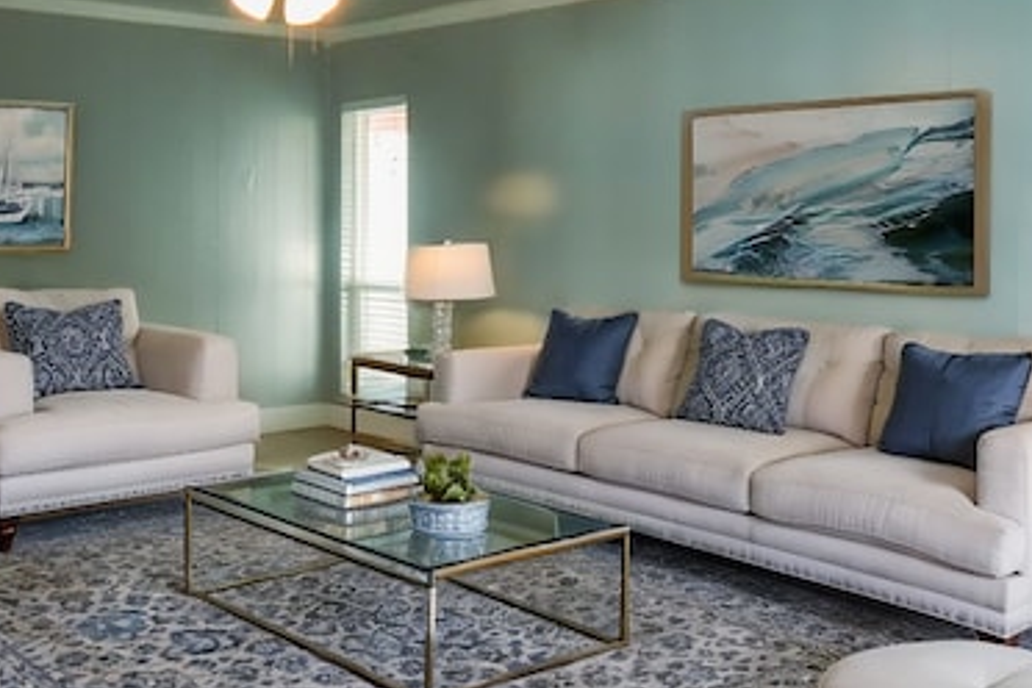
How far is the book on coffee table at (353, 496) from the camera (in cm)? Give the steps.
Edge pixels: (291, 488), (415, 490)
Physical size ~ 38.9 cm
Size in the image = sqrt((415 - 291)**2 + (490 - 488)**2) = 124 px
Focal length ~ 1250 px
Depth = focal length * physical size / size in the image = 1250 * 38.9 / 124 = 392.1 cm
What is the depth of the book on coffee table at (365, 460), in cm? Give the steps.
Edge pixels: (305, 462), (411, 462)
Physical size ~ 33.9 cm
Size in the image = 411 - 305 = 106 px
Depth = focal length * physical size / size in the image = 1250 * 33.9 / 106 = 399.8 cm
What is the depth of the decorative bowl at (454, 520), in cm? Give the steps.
Edge pixels: (410, 519), (488, 518)
Physical size ~ 22.5 cm
Size in the image = sqrt((488 - 410)**2 + (519 - 518)**2) = 78 px
Depth = focal length * physical size / size in the image = 1250 * 22.5 / 78 = 360.6 cm
